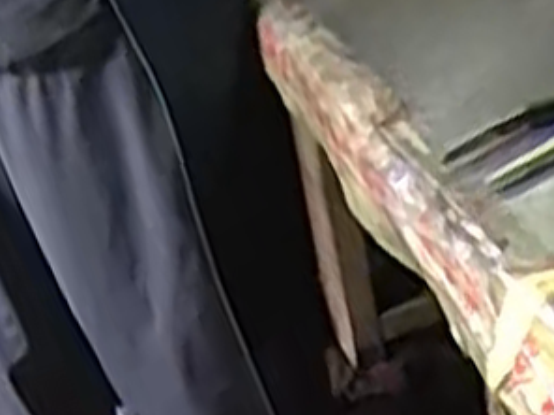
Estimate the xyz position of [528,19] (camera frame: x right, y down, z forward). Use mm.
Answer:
(177, -132, 978)

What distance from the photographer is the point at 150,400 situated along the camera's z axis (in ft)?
4.370

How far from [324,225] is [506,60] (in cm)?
83.8

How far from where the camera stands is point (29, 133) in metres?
1.237

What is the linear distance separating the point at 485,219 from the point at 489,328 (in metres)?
0.075

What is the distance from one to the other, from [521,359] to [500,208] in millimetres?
124

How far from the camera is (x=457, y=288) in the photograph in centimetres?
72.2

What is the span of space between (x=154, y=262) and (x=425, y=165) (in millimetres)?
465

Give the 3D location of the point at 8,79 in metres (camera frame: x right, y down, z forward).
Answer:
(-0.216, -0.103, 1.145)

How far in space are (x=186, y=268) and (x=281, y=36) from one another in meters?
0.248

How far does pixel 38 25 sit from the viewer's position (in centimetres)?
109.2

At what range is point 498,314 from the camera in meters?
0.670

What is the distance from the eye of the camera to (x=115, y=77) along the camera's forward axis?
112.2cm

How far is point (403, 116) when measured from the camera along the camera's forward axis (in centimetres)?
86.4

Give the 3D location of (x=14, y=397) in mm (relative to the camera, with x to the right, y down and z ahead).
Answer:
(-284, 206, 1509)

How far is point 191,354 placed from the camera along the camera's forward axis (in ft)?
4.014

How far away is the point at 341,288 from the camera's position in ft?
5.941

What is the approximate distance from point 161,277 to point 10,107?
19.1 cm
